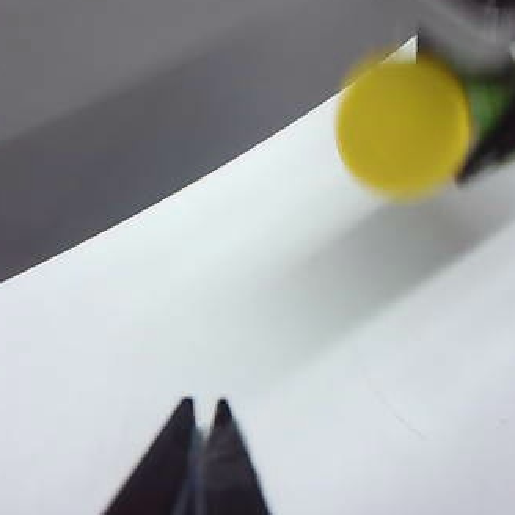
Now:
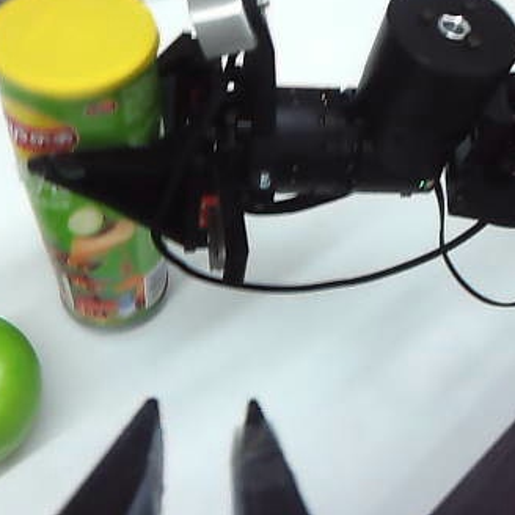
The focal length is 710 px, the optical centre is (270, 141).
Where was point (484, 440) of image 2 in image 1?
out of view
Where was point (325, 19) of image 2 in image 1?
hidden
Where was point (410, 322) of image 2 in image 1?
out of view
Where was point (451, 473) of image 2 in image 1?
out of view
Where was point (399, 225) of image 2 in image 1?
out of view
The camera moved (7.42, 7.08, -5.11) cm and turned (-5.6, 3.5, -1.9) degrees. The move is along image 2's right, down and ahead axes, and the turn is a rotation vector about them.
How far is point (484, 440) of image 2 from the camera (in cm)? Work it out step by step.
Same point in image 1: out of view, so can't triangulate
Depth ≈ 43.6 cm
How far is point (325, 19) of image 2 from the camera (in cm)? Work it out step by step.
Same point in image 1: hidden, so can't triangulate
Depth ≈ 63.2 cm
